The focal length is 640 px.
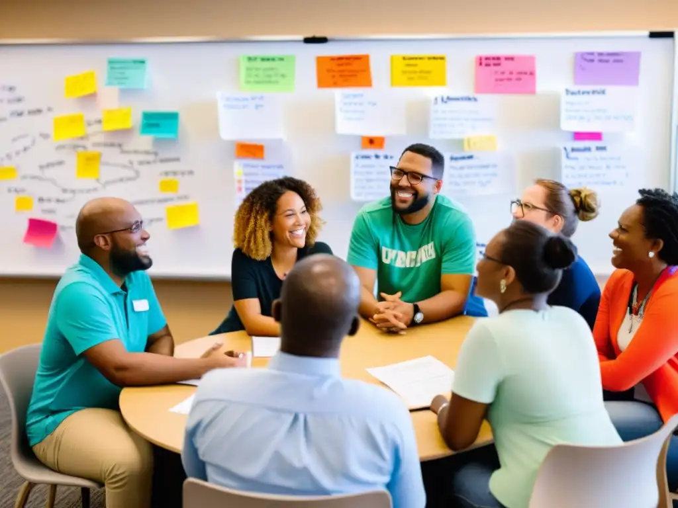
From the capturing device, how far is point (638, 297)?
213 centimetres

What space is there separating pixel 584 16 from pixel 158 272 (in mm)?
2667

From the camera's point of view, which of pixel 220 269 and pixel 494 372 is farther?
pixel 220 269

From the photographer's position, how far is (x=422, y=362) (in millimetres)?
2080

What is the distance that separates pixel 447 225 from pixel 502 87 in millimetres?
1044

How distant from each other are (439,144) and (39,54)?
2.27m

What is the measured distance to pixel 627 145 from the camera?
129 inches

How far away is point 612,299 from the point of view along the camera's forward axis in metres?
2.24

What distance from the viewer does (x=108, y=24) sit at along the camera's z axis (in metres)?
3.52

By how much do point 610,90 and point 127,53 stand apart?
256 cm

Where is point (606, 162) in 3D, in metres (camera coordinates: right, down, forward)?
(1.38, -0.47, 3.29)

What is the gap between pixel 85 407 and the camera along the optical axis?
200 centimetres

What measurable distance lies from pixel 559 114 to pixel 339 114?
114 cm

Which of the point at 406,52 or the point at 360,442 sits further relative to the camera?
the point at 406,52

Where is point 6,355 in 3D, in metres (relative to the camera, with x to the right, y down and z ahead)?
(-1.06, 0.32, 2.04)

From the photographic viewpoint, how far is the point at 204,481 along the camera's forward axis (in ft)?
3.86

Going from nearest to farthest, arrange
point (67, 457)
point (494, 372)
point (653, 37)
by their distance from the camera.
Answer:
point (494, 372), point (67, 457), point (653, 37)

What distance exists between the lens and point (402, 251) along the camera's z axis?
2738 mm

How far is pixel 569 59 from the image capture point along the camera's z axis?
3.27 meters

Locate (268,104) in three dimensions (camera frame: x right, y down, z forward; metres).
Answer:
(-0.38, -0.80, 3.40)

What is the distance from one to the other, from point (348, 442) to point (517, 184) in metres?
2.50

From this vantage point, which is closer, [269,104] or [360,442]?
[360,442]

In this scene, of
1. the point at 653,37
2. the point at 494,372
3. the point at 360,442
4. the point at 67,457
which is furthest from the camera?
the point at 653,37
